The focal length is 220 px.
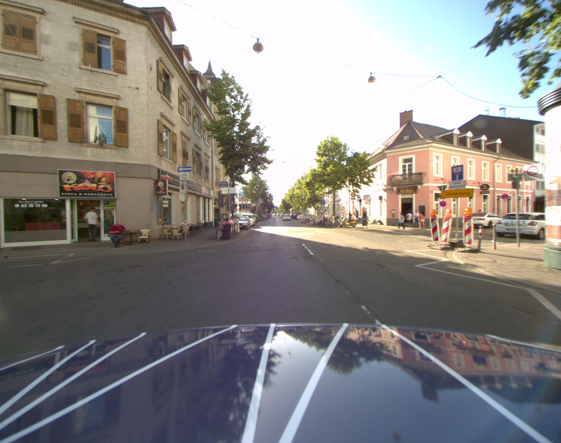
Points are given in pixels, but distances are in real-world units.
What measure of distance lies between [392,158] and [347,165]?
17.6 feet

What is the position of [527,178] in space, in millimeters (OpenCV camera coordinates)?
(9608, -1691, 8727)

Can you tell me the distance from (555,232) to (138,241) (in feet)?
50.5

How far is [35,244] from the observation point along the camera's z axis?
9.60 meters

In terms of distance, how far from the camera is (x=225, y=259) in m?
8.22

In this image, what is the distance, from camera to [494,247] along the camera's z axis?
34.5 ft

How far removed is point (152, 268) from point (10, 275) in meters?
4.10

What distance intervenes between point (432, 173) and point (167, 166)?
24211 mm

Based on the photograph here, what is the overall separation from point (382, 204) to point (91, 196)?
26.5 m

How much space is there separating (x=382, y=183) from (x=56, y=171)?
27.3m

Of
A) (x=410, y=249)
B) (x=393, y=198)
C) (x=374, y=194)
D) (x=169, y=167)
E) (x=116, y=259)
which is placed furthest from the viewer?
(x=374, y=194)

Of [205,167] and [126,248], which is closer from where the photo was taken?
[126,248]

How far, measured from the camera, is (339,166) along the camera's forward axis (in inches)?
997

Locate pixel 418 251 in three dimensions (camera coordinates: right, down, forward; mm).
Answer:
(5840, 1282, 9395)

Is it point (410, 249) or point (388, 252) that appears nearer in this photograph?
point (388, 252)

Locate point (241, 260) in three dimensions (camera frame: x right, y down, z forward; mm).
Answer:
(-1454, 1428, 7852)

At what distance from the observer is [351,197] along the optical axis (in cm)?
3531

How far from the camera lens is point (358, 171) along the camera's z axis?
90.7 feet

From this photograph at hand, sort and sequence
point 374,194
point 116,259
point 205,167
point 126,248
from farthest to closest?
point 374,194, point 205,167, point 126,248, point 116,259

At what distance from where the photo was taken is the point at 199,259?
824 cm

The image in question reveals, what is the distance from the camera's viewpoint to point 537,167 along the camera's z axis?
8.42 m

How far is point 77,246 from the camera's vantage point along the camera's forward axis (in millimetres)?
10244

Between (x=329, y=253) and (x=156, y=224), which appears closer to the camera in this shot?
(x=329, y=253)
